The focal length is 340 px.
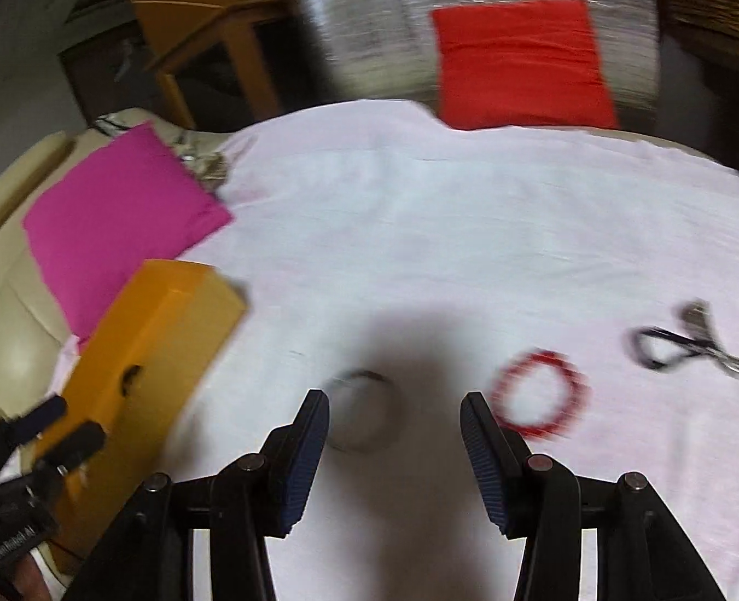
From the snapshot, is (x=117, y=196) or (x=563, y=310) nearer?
(x=563, y=310)

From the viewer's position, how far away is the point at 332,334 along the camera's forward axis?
27.4 cm

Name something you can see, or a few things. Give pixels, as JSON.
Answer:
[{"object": "small metal clip", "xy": [694, 345]}, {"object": "silver bangle", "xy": [366, 416]}, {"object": "red bracelet", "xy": [541, 400]}, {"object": "box", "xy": [150, 351]}]

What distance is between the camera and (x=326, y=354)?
262 mm

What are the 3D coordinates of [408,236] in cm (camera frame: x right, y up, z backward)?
(3.9, 6.4, -33.2)

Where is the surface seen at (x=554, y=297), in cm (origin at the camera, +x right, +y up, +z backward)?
(13.9, 0.3, -22.6)

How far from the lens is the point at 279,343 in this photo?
0.286 metres

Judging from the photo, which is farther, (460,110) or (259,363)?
(460,110)

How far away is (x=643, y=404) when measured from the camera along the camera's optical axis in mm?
150

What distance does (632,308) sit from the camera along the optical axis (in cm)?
19.4

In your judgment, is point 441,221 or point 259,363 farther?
point 441,221

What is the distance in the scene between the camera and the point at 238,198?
616 millimetres

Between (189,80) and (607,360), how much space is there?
118.9 cm

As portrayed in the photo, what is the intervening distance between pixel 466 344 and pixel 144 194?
0.589 metres

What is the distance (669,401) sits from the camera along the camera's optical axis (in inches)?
5.62

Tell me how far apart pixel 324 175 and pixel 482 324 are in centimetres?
40.1

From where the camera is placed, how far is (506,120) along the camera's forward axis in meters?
0.572

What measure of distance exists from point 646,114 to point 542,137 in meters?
0.555
